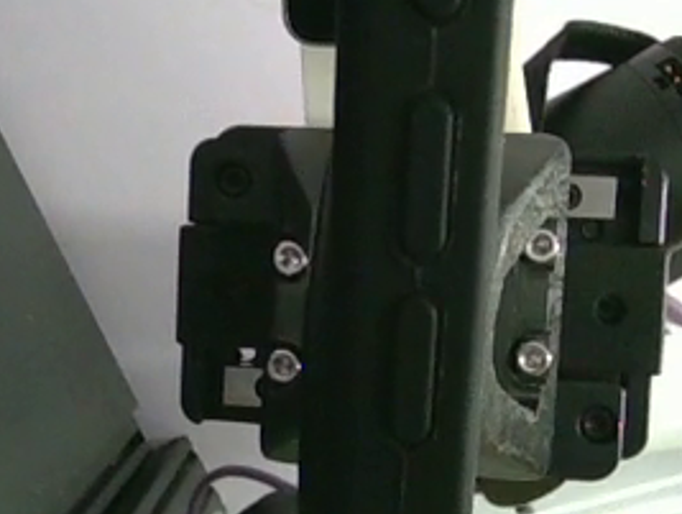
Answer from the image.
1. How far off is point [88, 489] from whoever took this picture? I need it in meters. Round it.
Estimated at 0.57 meters.
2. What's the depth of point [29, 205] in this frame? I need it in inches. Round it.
Somewhere near 27 inches.
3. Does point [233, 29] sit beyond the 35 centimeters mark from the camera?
yes
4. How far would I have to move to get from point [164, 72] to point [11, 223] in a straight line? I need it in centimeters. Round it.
Approximately 19 centimeters.
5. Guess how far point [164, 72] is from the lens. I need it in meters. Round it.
That's 0.76 meters.
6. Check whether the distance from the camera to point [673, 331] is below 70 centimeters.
yes
